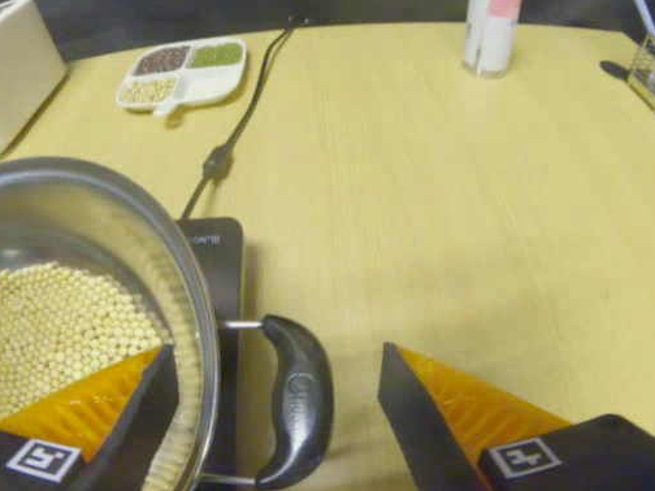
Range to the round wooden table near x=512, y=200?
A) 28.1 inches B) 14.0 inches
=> B)
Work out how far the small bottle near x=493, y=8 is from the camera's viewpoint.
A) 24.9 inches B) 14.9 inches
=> B)
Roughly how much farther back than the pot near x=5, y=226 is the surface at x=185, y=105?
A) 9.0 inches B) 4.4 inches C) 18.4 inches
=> A)
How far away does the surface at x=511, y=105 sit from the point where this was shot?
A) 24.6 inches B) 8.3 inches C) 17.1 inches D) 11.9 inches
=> C)
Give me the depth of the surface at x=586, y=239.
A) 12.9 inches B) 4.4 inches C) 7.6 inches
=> A)
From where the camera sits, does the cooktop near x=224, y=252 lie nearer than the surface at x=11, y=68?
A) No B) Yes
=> B)
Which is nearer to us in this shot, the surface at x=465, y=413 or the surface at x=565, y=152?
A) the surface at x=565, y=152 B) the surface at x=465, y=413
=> B)
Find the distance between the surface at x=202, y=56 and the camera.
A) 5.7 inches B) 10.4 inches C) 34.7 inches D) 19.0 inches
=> D)
